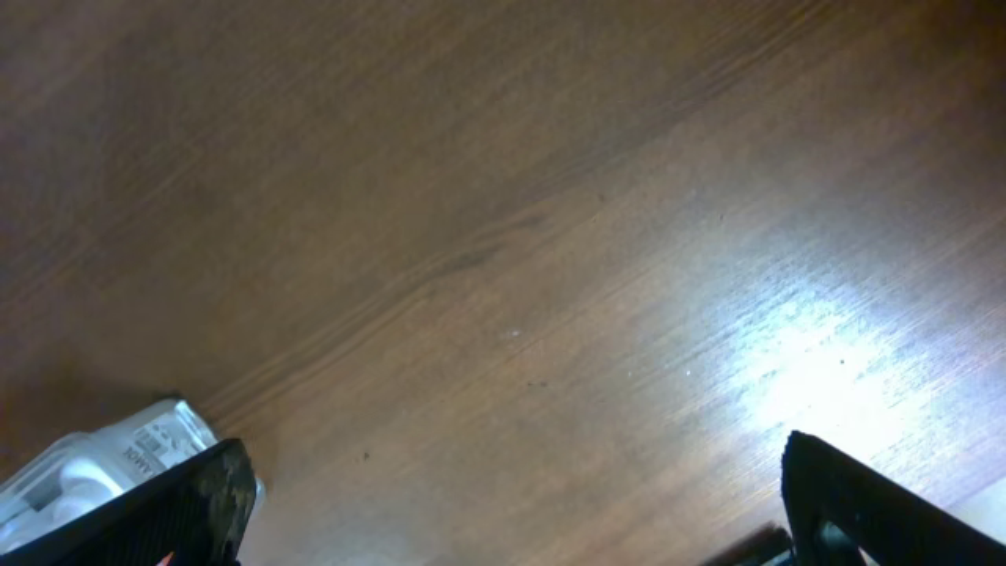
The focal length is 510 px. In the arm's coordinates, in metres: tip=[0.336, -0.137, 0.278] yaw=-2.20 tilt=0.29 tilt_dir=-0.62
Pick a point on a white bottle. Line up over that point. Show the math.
White bottle: at (96, 464)
Spot straight below the gripper: (501, 273)
Error right in the image ≈ -0.242 m
Error up in the image ≈ -0.104 m
Image right, in the arm's axes = (cos(yaw), sin(yaw)) = (cos(-2.20), sin(-2.20)) = (-0.589, -0.808)
Image up, in the arm's axes = (-sin(yaw), cos(yaw)) = (0.808, -0.589)
Move = error right × image right + error up × image up = -0.242 × (-0.589, -0.808) + (-0.104) × (0.808, -0.589) = (0.059, 0.257) m
Target = tip + move = (0.336, -0.137) + (0.059, 0.257) = (0.395, 0.120) m
Distance to move = √(0.059² + 0.257²) = 0.264 m
Lined up before the move (within 0.02 m)? 0.264 ≥ 0.02, so no
